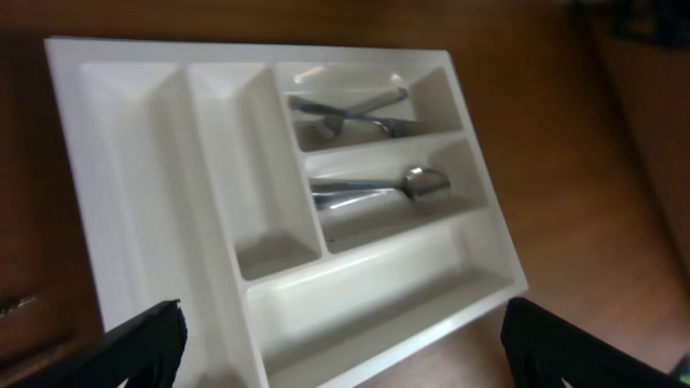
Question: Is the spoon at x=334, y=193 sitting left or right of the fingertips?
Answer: Should be left.

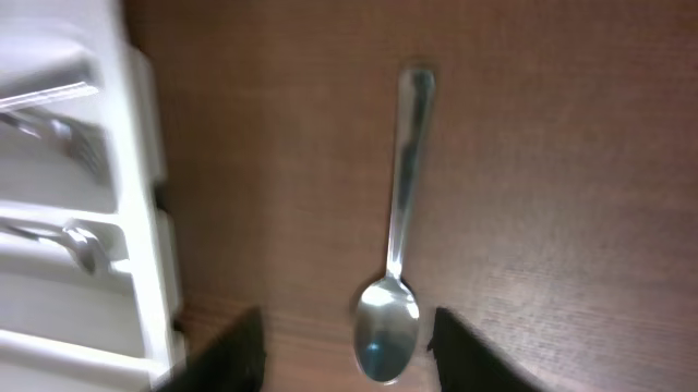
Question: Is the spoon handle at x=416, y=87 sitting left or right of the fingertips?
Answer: Should be right.

